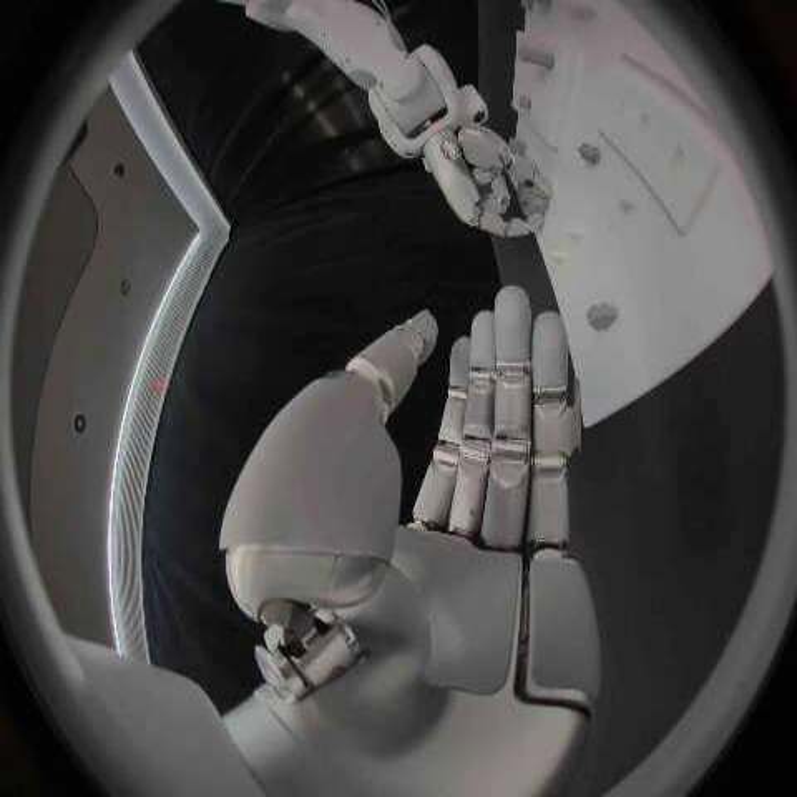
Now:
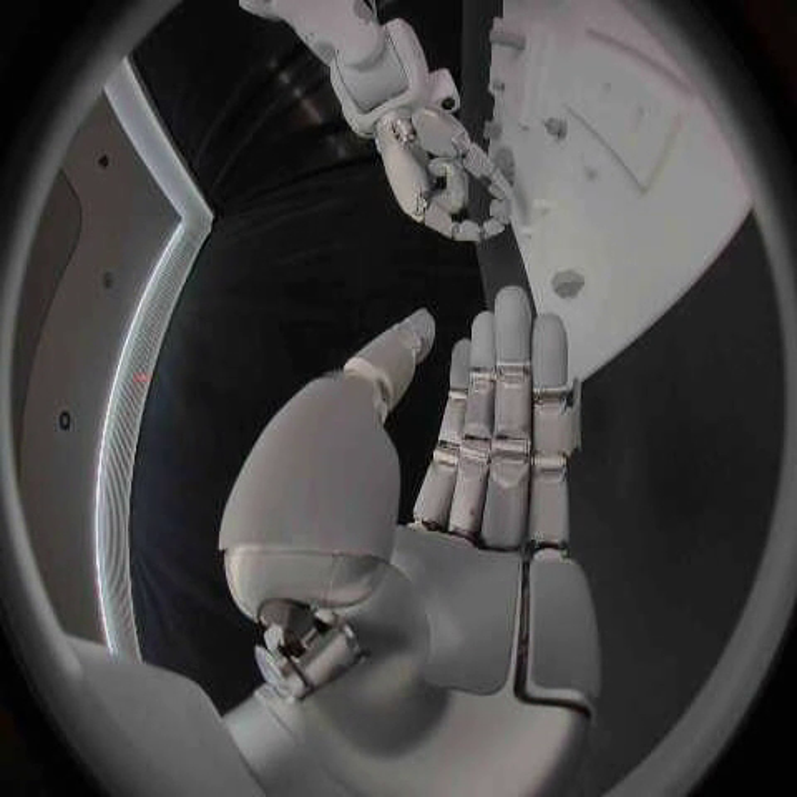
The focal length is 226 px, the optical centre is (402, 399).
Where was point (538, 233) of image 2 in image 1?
[570, 259]
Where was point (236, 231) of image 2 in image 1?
[253, 242]
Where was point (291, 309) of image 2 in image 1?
[308, 322]
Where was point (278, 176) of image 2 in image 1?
[294, 189]
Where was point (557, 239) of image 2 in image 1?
[589, 268]
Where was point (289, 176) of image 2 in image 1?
[305, 189]
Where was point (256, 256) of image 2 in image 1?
[273, 268]
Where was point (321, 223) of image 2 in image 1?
[337, 236]
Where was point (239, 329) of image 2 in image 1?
[256, 340]
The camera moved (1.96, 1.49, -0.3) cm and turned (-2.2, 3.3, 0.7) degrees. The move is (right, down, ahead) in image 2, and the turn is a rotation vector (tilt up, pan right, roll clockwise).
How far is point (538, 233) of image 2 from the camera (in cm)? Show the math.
Same point in image 1: (570, 259)
Lens distortion: too large to triangulate
Estimated depth ≈ 19.8 cm
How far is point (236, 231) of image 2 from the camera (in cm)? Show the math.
Same point in image 1: (253, 242)
Lens distortion: too large to triangulate
Estimated depth ≈ 132.8 cm
